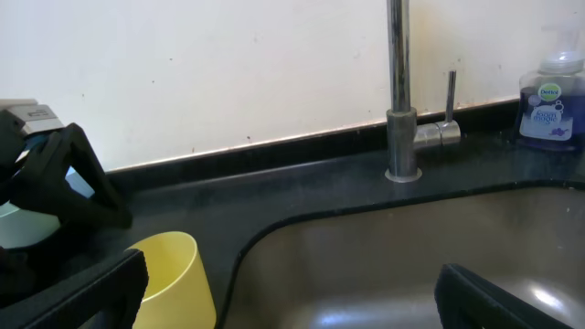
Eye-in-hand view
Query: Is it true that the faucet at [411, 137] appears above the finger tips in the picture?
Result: Yep.
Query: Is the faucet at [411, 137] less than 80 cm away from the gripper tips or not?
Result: yep
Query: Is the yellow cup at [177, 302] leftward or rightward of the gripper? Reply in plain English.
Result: With respect to the fingers, the yellow cup at [177, 302] is located on the left.
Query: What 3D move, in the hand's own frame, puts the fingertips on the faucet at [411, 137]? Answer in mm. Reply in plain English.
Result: In the end effector's own frame, reaching the faucet at [411, 137] takes a move of 148 mm right, 71 mm down and 288 mm forward.
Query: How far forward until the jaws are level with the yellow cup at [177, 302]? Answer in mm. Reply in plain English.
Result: In the gripper's forward direction, the gap from the tips to the yellow cup at [177, 302] measures 66 mm.
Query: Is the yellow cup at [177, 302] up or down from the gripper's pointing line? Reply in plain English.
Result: In the gripper frame, pointing straight at the yellow cup at [177, 302] requires the gripper to move down.
